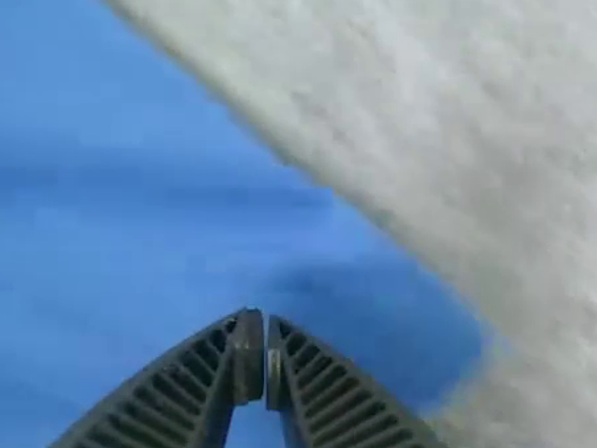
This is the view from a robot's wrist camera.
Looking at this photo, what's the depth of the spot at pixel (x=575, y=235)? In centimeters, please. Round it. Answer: Estimated at 22 cm.
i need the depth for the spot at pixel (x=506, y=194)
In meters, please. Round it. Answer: Close to 0.21 m.
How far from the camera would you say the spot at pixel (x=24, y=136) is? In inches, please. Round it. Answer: 7 in from the camera.
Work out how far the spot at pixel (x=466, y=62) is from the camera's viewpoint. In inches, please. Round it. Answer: 8 in.
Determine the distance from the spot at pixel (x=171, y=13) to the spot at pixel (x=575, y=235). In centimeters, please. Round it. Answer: Looks like 16 cm.
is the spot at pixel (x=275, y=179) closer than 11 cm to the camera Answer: no
